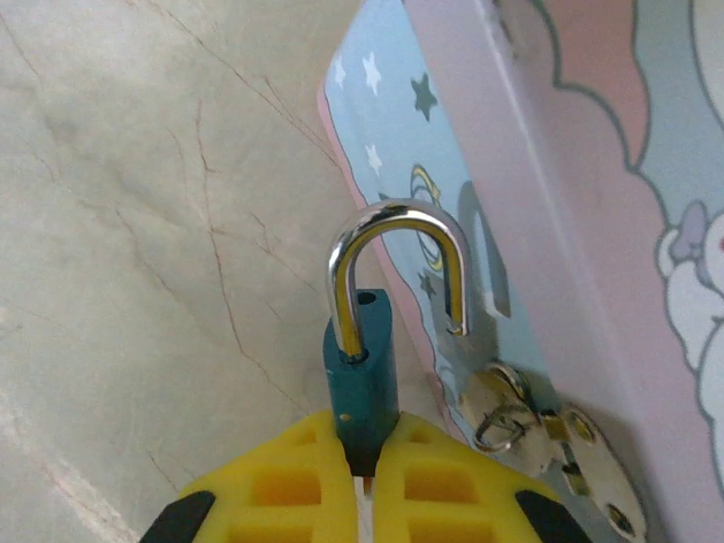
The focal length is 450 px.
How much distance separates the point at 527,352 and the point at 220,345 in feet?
0.236

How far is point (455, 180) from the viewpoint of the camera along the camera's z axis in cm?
7.0

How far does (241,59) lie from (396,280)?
6.7cm

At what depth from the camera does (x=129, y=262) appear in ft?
0.340

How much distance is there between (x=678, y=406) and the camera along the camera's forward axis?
5.6 centimetres

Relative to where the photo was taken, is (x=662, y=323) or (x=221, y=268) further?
(x=221, y=268)

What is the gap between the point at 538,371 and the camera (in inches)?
2.80

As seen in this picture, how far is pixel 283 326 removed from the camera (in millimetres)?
115

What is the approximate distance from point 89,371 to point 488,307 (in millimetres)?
89

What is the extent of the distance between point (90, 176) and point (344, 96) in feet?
0.197

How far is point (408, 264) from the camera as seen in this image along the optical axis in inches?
4.13

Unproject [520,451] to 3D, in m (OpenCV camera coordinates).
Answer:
(0.029, 0.033, 0.084)

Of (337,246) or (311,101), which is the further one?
(311,101)

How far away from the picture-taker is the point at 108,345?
10.3 cm

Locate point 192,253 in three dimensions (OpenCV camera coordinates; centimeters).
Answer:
(-4.1, -0.4, 10.8)

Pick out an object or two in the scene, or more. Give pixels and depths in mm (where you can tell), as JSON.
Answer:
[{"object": "pastel cartoon-printed box", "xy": [569, 168], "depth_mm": 50}, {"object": "small teal padlock", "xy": [362, 364], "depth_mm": 75}, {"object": "ring", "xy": [520, 428]}]

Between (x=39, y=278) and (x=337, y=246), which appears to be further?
(x=39, y=278)

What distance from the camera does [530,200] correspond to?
0.052 m
